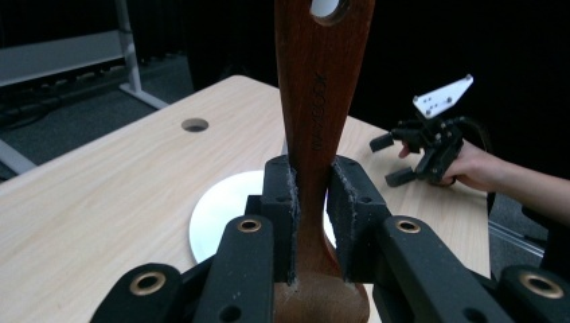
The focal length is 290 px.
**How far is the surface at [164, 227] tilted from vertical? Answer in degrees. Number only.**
90

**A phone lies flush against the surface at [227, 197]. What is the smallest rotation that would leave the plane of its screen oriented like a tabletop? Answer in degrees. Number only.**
7

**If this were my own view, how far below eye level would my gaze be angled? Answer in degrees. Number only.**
38

